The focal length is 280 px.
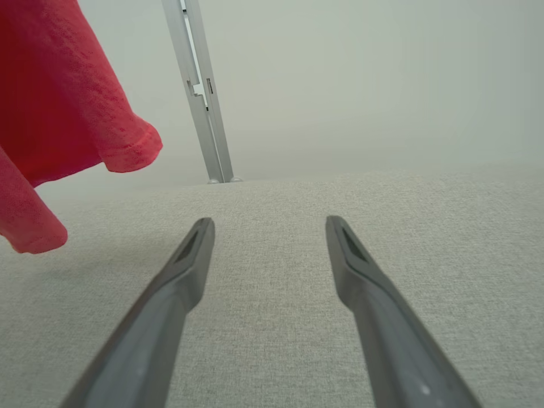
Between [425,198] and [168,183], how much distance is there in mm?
677

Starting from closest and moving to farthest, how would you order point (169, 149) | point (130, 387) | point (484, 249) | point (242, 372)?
point (130, 387) < point (242, 372) < point (484, 249) < point (169, 149)

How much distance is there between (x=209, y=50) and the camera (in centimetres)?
62.7

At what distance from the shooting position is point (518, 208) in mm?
315

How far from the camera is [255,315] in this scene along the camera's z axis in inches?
8.79

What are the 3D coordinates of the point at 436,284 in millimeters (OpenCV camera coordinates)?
(134, 66, 234)

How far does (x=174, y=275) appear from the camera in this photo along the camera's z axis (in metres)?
0.078

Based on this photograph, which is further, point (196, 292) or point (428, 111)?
point (428, 111)

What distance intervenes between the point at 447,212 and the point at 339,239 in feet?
0.917

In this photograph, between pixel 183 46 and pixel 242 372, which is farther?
pixel 183 46

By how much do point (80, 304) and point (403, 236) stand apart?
0.321 metres

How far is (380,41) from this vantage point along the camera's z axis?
23.29 inches

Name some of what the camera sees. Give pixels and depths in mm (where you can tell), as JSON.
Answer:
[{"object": "garment", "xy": [38, 114]}, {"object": "table", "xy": [407, 255], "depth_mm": 263}, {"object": "metal post", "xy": [203, 114], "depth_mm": 703}]

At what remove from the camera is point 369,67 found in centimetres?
62.0

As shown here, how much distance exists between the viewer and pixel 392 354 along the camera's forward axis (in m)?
0.062

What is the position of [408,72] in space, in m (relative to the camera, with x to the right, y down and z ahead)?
(0.298, -0.286, 0.618)

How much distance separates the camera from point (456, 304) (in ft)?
0.712

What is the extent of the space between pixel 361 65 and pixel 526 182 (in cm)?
39.8
